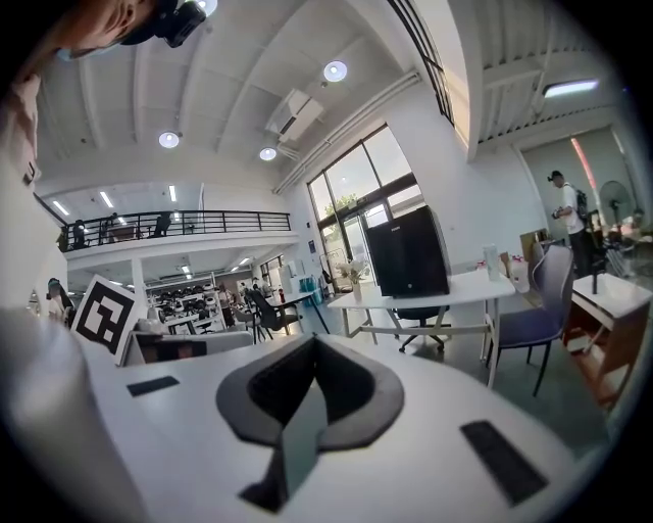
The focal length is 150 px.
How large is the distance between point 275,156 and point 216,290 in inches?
209.93

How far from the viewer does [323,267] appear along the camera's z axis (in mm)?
5395

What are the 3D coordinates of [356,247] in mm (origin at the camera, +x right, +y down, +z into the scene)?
(1170, -327, 4708)

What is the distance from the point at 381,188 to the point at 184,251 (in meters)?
5.419

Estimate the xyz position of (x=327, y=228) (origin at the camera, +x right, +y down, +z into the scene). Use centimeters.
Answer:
(28.5, -107.1, 544.5)

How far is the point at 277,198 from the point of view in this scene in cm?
609.4

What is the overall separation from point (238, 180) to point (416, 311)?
6.437m

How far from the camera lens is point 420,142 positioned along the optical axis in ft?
8.820

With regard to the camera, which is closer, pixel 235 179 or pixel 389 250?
pixel 389 250

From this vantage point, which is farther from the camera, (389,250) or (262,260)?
(262,260)

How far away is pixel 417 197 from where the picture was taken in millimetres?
3270

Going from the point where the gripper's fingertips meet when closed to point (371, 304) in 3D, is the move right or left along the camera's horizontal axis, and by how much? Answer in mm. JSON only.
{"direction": "right", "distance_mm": 342}

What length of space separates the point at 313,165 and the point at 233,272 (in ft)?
21.467

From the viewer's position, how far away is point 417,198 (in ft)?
10.736

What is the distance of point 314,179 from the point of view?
18.247 feet

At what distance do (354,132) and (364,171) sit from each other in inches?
48.62

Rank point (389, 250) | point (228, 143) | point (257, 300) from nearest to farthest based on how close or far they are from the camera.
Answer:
point (389, 250)
point (257, 300)
point (228, 143)

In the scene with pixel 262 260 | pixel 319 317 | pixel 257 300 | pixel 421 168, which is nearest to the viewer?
pixel 257 300

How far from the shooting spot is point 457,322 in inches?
54.96

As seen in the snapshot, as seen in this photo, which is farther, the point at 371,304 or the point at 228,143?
the point at 228,143

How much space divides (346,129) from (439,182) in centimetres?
296.0

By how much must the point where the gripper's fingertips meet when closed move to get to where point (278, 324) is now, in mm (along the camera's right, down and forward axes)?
(-525, 806, 1771)

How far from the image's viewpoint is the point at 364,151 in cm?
406.2

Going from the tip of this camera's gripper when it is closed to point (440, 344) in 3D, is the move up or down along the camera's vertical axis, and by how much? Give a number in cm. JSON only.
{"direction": "down", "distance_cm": 78.1}

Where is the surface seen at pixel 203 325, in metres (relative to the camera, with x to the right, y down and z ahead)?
(-3.643, 2.123, 3.971)

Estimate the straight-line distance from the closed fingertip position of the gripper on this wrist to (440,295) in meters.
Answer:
0.903

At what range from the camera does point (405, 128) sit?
2834 millimetres
